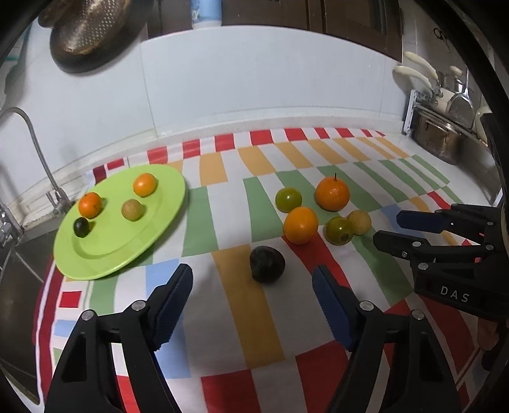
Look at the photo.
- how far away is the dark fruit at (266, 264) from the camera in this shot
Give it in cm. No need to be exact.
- 15 cm
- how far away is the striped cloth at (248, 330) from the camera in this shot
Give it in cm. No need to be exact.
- 13 cm
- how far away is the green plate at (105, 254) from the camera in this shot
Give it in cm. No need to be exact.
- 17 cm
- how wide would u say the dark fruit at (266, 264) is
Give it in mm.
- 28 mm
